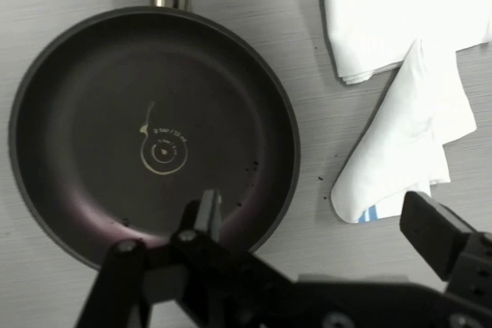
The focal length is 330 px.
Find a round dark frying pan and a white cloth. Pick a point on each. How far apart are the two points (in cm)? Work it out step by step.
Round dark frying pan: at (153, 121), depth ≈ 41.3 cm
White cloth: at (397, 163), depth ≈ 38.8 cm
Gap in the image plane ≈ 29.4 cm
Depth gap = 41.3 − 38.8 = 2.5 cm
Total distance = √(gap in the image plane² + depth gap²) = √(29.4² + 2.5²) = 29.5 cm
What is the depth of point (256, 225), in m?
0.43
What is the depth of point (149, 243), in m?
0.45
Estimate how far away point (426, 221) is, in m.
0.14
